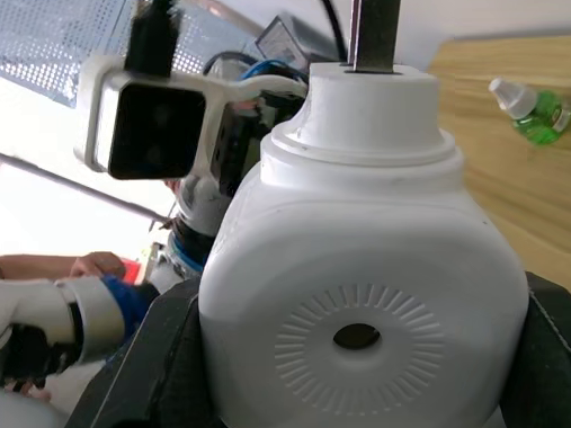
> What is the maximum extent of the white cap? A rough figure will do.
Somewhere around 5cm.
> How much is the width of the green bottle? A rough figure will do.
About 4cm, judging by the image.
